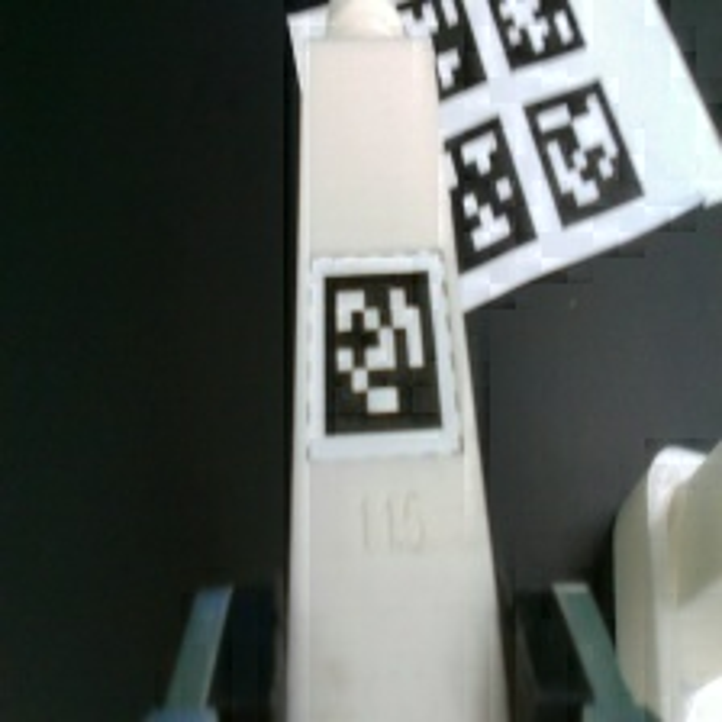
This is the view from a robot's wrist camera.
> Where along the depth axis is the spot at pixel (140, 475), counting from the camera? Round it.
Roughly 22 cm from the viewpoint.
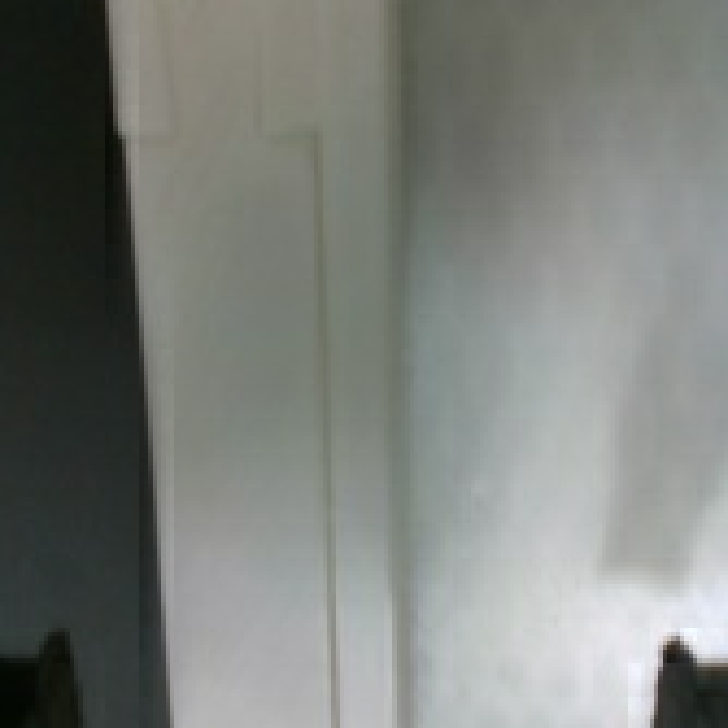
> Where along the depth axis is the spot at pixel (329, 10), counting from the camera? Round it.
Roughly 7 cm from the viewpoint.
